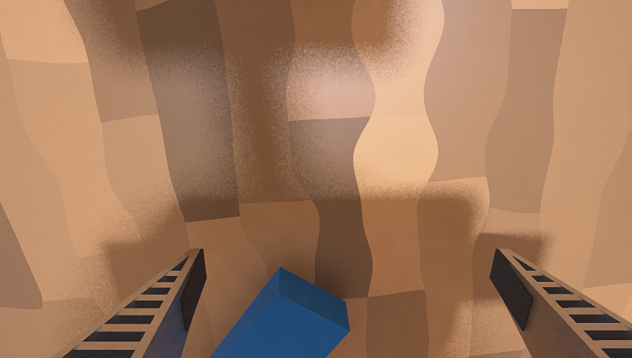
Looking through the camera, the spot at 194,225 is about 0.109 meters away.
The actual distance between the spot at 317,156 and the spot at 194,225 is close to 0.037 meters.
The z-distance from the camera to the spot at 449,237 is 0.114 meters.
The spot at 219,127 and the spot at 627,250 sit about 0.116 meters from each other.
A straight line from the spot at 539,122 to the spot at 449,237 would be 0.037 meters long.
The spot at 224,162 is at a depth of 0.103 meters.
The z-distance from the camera to the spot at 627,250 is 0.118 meters.
